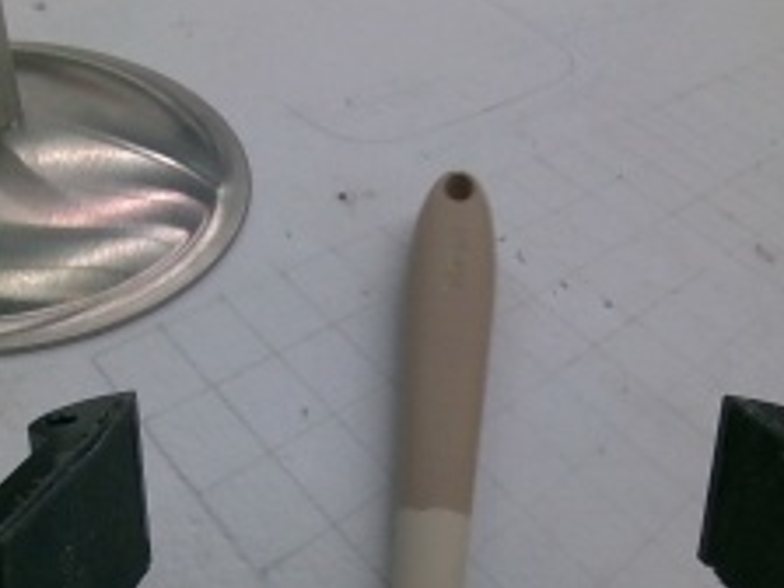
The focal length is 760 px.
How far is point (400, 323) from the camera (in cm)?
21.2
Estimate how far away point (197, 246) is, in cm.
21.6
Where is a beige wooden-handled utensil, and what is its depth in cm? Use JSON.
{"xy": [449, 281], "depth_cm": 20.5}
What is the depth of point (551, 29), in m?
0.348
